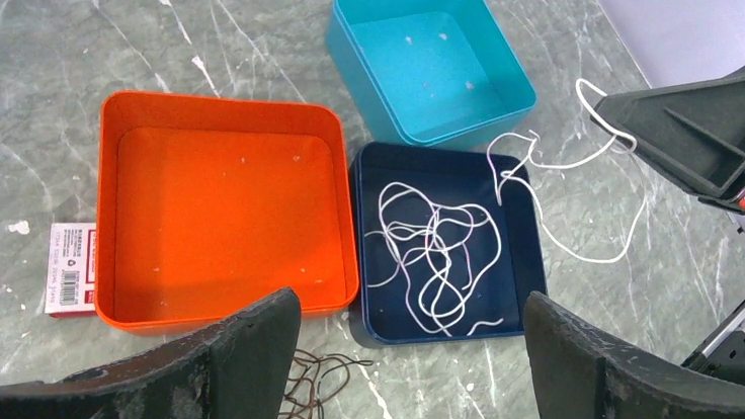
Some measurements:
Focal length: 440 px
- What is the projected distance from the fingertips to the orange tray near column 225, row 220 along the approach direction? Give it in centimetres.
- 18.0 centimetres
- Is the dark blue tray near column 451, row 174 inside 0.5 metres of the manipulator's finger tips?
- yep
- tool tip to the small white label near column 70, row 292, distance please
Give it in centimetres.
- 30.9 centimetres
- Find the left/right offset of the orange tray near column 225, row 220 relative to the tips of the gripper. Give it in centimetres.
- 17.6 centimetres to the left
